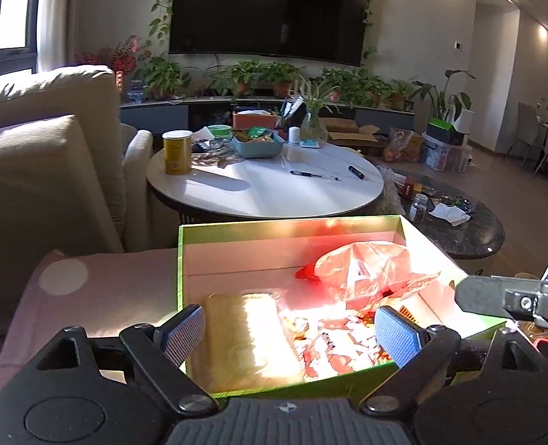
If you measured from the camera, would pixel [42, 272] or pixel [393, 18] be closer? Pixel [42, 272].
Which is the more faraway one, pixel [479, 101] or pixel [497, 216]? Pixel [479, 101].
Which one is closer to the lens, pixel [325, 120] or pixel [79, 263], in this image? Pixel [79, 263].
